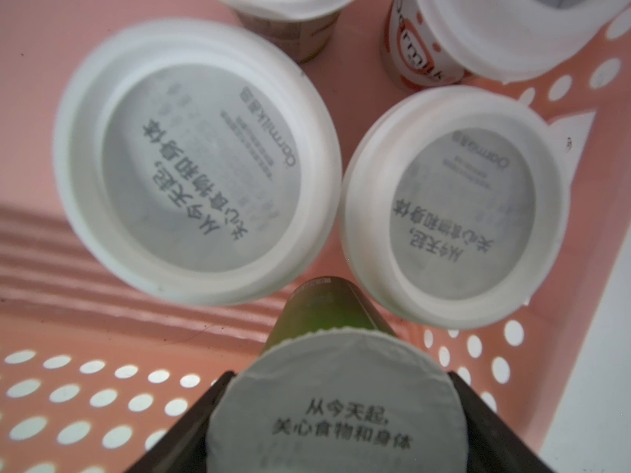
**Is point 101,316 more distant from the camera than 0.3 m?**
nope

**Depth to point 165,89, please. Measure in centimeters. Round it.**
Its depth is about 7 cm.

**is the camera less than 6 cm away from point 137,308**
nope

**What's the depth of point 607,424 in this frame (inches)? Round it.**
Roughly 8 in.

